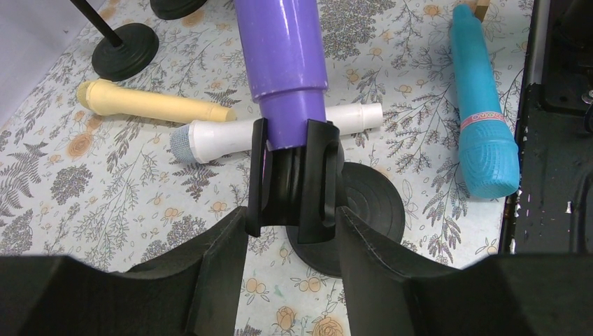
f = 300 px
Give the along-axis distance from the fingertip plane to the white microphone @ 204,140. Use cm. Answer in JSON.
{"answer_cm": 15.2}
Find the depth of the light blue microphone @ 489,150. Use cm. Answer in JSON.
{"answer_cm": 24.7}
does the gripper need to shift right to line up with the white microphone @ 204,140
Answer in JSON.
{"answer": false}
